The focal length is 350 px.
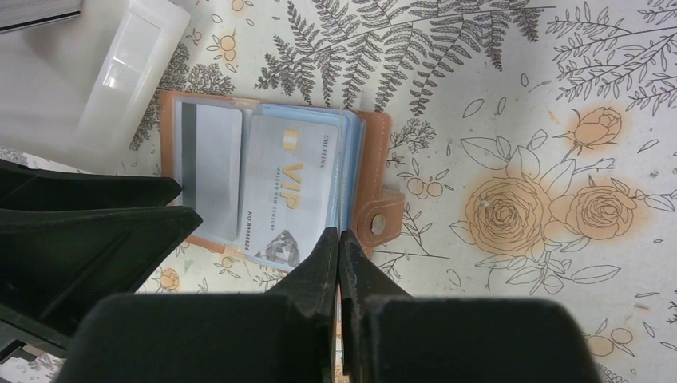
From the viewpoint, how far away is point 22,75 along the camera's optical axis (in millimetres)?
291

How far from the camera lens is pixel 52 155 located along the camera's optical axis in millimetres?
209

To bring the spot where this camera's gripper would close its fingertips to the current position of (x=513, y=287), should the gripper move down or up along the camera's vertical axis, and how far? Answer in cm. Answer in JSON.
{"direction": "down", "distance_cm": 3.0}

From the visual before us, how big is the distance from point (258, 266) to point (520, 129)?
177 mm

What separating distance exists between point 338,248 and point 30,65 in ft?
1.098

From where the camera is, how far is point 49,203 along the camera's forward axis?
0.197 m

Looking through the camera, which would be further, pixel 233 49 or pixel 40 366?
pixel 40 366

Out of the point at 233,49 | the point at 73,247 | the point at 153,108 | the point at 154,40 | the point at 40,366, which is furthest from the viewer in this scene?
the point at 40,366

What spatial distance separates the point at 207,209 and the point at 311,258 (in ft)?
0.478

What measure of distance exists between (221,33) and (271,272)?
0.159 metres

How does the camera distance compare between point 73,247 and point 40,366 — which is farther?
point 40,366

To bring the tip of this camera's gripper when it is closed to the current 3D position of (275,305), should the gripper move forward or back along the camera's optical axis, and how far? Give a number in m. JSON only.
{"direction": "back", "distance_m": 0.116}

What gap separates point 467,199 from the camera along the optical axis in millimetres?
182

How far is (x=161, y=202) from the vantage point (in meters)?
0.230

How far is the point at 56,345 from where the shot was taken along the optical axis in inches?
6.02

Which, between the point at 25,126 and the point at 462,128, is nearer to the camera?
the point at 462,128

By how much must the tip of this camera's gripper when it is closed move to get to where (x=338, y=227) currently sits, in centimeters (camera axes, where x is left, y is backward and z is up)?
(0.1, -4.6, 0.0)

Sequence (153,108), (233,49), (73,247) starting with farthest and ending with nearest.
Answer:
(153,108), (233,49), (73,247)

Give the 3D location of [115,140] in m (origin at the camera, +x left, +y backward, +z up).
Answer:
(0.144, -0.217, 0.035)

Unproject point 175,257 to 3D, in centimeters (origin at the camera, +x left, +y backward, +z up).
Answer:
(12.4, -25.6, -4.6)

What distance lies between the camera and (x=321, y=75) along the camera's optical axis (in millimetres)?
201

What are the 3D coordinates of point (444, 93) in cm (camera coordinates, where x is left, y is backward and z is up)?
(-5.4, -18.0, 5.3)

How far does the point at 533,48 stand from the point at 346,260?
0.462 feet

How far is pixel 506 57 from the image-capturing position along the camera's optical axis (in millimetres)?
168

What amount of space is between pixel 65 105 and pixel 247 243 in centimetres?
20.6

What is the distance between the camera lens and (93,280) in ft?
0.548

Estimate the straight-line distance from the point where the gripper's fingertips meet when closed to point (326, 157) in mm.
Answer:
58
